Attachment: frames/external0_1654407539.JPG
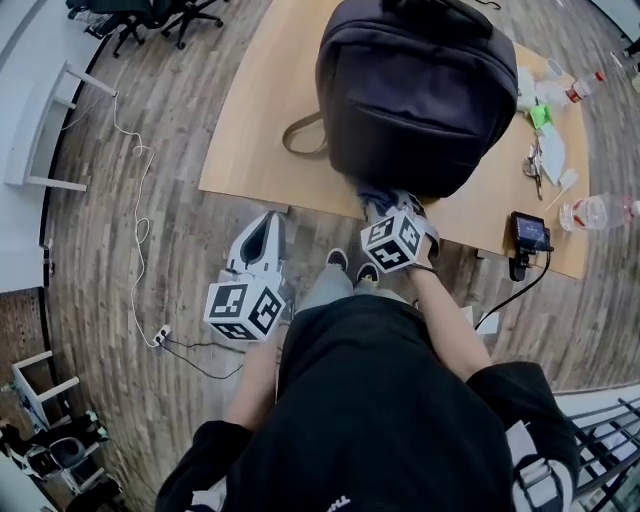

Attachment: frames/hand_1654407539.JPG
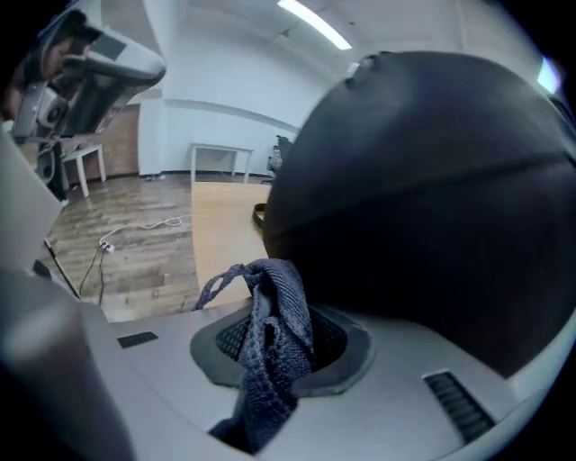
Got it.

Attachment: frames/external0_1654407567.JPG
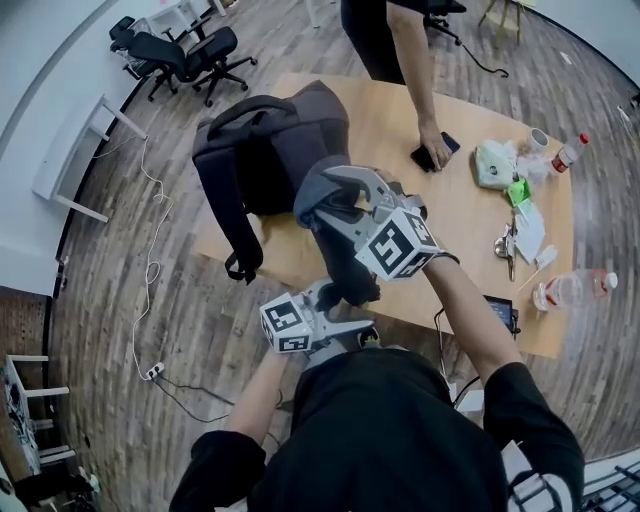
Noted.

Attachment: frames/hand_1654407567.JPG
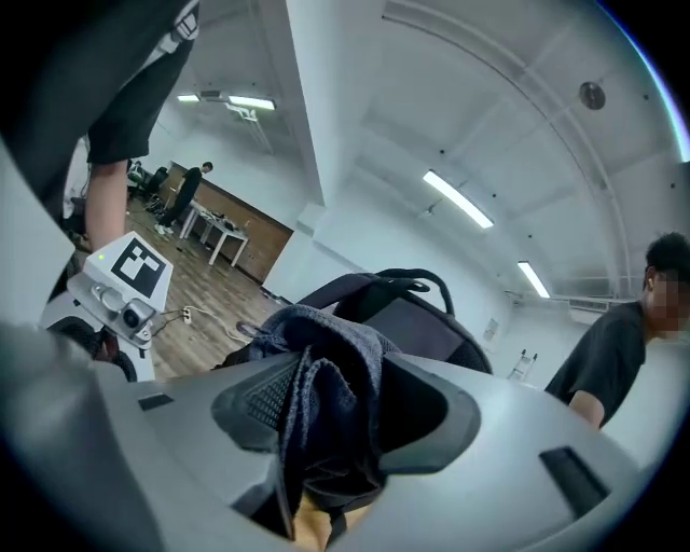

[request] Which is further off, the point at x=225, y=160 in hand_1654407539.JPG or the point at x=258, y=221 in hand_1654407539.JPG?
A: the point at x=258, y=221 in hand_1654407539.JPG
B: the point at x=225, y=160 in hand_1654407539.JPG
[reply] B: the point at x=225, y=160 in hand_1654407539.JPG
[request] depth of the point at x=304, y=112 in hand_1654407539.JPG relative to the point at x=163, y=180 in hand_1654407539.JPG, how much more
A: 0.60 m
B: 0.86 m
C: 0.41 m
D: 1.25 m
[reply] B: 0.86 m
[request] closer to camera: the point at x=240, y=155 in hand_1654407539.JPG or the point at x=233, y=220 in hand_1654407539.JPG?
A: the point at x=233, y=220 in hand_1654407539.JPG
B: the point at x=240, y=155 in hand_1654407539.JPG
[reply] A: the point at x=233, y=220 in hand_1654407539.JPG
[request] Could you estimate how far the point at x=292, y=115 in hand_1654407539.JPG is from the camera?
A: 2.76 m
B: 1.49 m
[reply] A: 2.76 m
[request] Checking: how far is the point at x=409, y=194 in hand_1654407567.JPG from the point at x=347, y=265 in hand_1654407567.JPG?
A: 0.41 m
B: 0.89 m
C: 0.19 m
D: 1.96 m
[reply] D: 1.96 m
